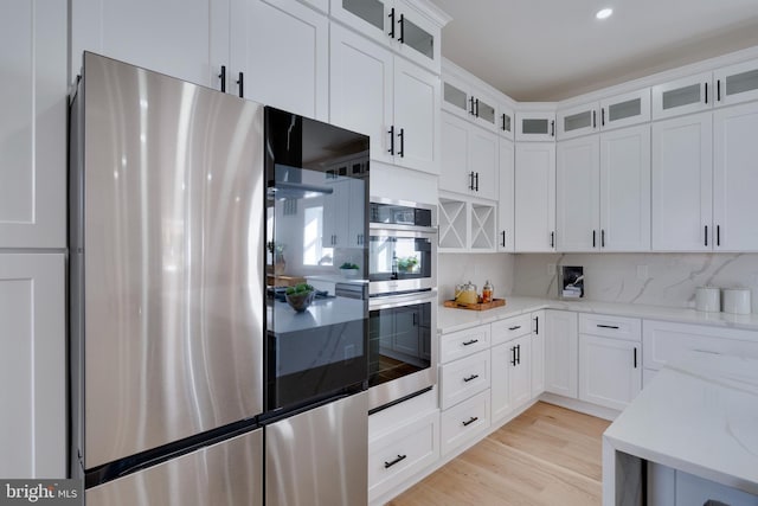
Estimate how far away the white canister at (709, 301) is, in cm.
295.5
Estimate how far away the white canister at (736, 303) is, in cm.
281.4
